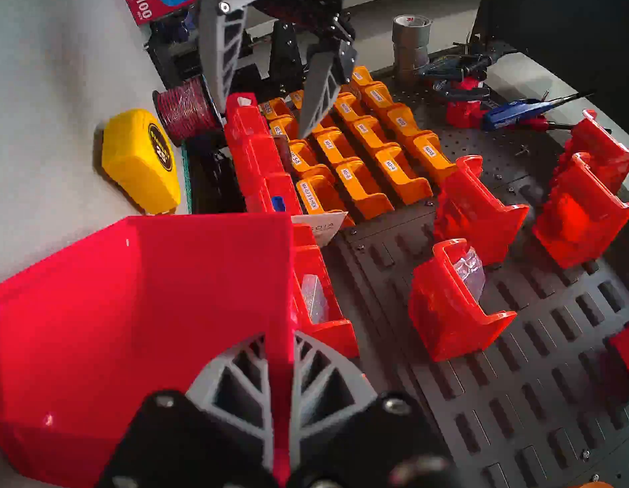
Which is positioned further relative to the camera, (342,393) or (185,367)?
(185,367)

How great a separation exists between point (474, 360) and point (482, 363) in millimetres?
11

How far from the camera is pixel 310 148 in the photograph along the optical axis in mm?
680

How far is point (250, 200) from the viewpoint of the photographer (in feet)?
1.446

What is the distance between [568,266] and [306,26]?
1.644 feet

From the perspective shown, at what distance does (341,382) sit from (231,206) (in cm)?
62.4

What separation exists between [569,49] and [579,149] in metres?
0.415

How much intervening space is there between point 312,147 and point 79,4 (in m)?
0.493

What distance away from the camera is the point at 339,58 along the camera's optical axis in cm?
26.5

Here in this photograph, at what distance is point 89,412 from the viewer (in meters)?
0.118

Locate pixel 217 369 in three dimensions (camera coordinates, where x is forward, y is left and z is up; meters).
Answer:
(0.087, 0.027, -0.036)

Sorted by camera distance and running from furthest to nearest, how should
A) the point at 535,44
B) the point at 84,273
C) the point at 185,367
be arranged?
the point at 535,44 > the point at 185,367 > the point at 84,273

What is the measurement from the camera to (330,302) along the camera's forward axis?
484 mm

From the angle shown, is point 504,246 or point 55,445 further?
point 504,246

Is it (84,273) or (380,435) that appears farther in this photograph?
(84,273)

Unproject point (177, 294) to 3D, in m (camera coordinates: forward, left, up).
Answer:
(0.193, 0.085, -0.031)

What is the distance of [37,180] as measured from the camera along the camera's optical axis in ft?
0.514

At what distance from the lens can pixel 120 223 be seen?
0.567ft

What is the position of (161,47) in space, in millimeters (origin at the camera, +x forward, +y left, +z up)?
(593, 303, 402)

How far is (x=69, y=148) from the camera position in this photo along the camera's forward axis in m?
0.200

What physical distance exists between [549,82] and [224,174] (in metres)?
1.004

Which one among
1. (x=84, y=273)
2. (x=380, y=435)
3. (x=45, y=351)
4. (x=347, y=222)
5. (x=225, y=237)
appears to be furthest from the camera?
(x=347, y=222)

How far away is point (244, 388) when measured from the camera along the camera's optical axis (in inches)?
3.23
